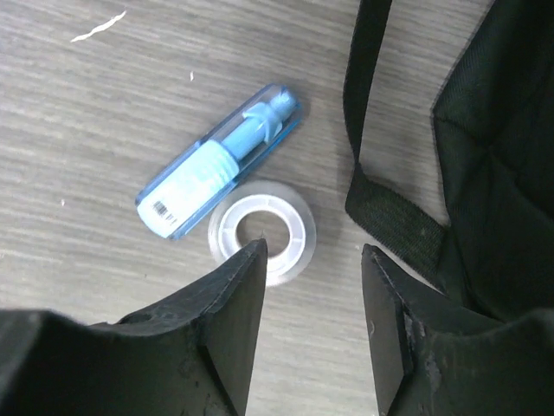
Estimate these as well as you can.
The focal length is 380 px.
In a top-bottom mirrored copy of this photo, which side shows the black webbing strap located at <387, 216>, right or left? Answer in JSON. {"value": "right"}
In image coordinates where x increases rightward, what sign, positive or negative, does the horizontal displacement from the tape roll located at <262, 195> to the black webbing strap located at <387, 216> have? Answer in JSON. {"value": "positive"}
